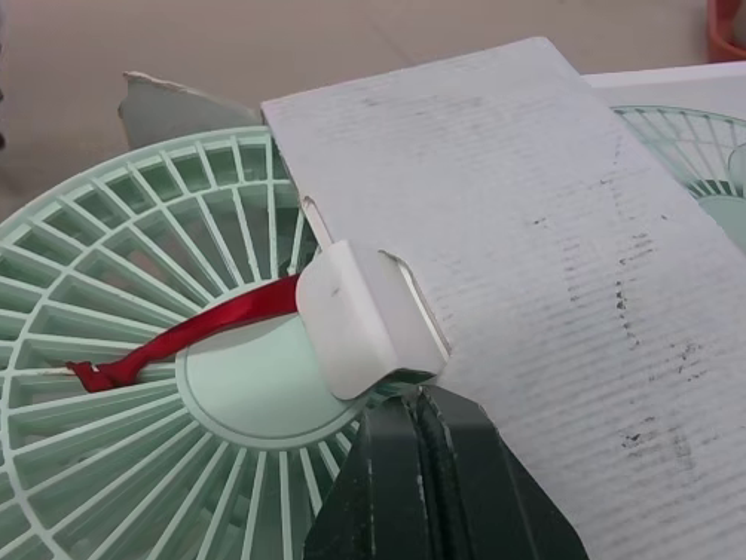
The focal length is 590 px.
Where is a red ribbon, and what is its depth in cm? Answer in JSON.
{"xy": [271, 300], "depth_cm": 11.9}
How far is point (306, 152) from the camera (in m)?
0.136
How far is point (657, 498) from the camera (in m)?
0.095
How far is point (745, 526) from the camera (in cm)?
9.3
